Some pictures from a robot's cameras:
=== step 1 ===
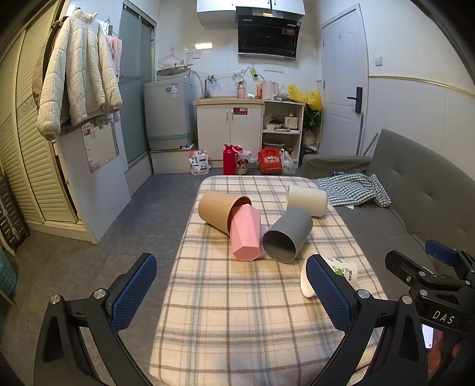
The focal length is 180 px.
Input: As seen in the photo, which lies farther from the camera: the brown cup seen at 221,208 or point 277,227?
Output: The brown cup seen at 221,208 sits farther back.
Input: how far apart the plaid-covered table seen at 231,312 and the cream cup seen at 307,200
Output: About 11.8 in, straight-line.
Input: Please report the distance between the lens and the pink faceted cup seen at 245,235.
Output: About 12.3 in.
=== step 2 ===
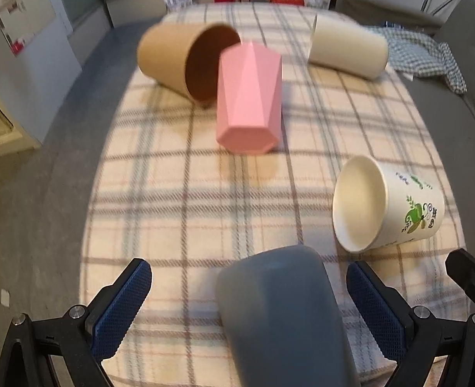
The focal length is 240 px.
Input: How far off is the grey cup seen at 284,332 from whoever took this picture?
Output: Its depth is about 3.8 in.
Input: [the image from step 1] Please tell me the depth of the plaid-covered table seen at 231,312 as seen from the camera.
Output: 9.4 in or so.
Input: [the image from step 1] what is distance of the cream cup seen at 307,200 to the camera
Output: Depth: 16.1 in.
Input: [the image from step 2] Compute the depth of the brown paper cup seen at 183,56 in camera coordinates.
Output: It's about 7.0 in away.
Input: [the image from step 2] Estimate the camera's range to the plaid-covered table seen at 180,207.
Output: Around 7.7 in.
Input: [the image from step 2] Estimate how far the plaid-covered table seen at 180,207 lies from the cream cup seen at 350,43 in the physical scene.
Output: It comes to 10.5 in.
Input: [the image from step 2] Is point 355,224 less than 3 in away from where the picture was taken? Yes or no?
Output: No.
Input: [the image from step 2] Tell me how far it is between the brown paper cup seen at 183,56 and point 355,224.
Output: Estimated: 7.9 in.
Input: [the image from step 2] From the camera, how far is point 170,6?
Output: 49.8 in, roughly.
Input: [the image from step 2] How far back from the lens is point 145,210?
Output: Somewhere near 7.7 in.
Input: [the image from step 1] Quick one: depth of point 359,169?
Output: That's 41.6 in.
